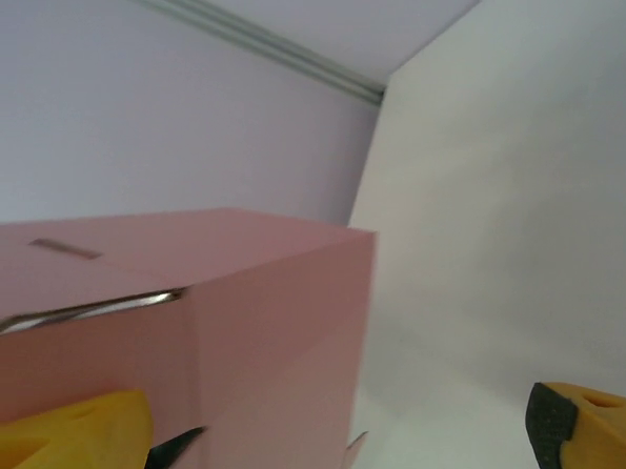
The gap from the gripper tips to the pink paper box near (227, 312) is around 45 millimetres.
